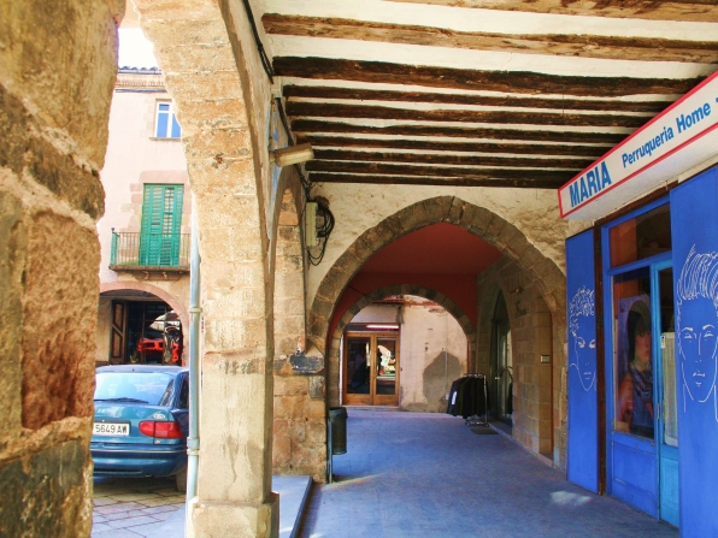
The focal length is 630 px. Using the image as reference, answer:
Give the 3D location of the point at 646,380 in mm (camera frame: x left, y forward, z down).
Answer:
(-2342, 5129, 913)

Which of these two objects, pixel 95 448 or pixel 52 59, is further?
pixel 95 448

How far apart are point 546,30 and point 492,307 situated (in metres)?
8.48

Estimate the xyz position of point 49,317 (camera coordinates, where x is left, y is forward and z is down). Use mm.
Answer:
(453, 935, 71)

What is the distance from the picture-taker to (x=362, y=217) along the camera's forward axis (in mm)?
6594

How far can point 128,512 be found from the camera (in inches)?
192

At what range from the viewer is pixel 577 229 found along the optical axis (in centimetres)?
633

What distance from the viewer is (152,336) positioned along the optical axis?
17516mm

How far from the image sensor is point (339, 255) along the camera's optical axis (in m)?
6.54

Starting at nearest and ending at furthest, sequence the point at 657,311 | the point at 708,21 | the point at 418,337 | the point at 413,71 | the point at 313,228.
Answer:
the point at 708,21
the point at 413,71
the point at 657,311
the point at 313,228
the point at 418,337

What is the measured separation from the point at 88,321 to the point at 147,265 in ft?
47.3

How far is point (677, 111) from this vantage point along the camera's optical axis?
369 centimetres

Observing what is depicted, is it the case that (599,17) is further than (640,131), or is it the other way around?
(640,131)

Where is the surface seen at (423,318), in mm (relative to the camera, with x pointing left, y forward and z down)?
(-1599, 15667, 1224)

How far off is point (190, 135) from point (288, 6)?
0.85 meters

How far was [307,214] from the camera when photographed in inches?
243

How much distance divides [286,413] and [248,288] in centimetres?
275

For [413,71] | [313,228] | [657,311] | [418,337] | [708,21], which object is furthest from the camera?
[418,337]

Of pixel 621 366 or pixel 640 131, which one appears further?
pixel 621 366

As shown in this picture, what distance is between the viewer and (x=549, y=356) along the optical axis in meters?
7.85

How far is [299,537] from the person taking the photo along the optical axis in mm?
4373

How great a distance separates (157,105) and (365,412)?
883 centimetres

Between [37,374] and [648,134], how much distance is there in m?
4.06
